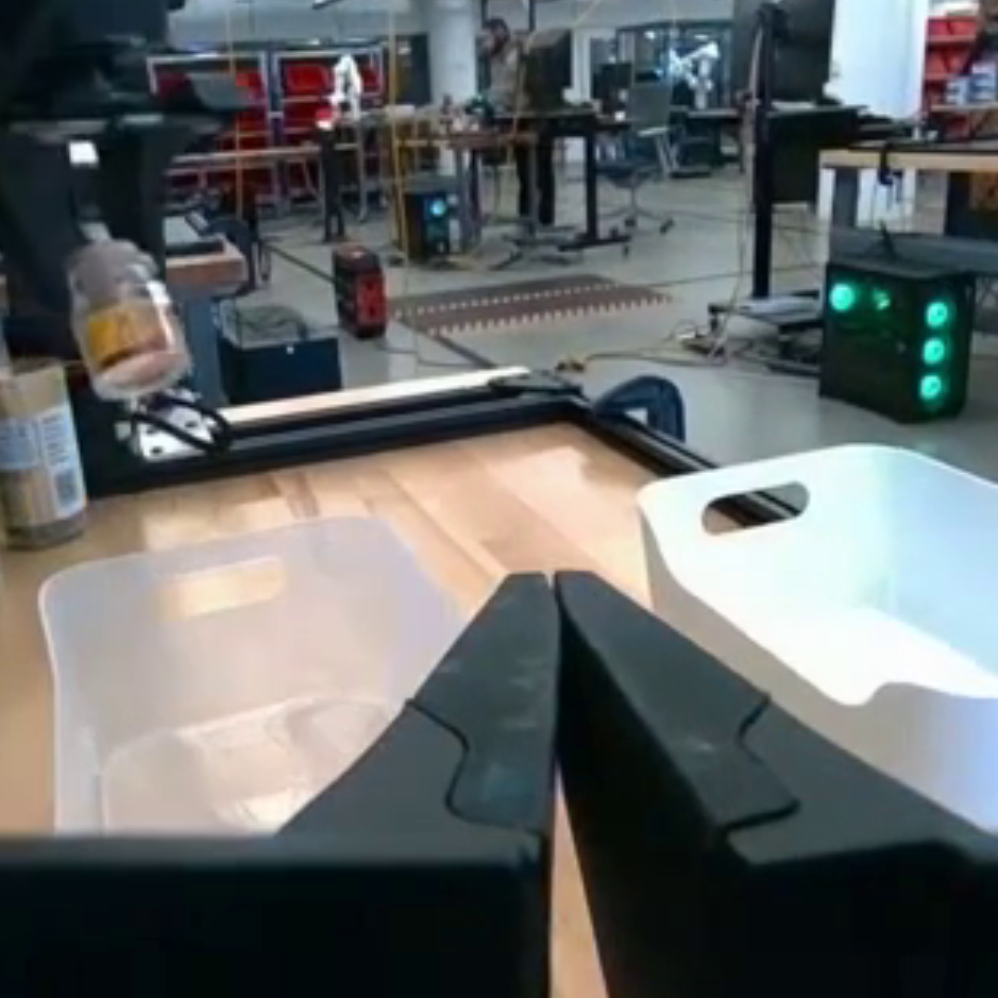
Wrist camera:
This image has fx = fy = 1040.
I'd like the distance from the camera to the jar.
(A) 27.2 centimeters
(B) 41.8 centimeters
(B) 41.8 centimeters
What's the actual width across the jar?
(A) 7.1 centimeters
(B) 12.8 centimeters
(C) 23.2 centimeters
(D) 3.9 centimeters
(D) 3.9 centimeters
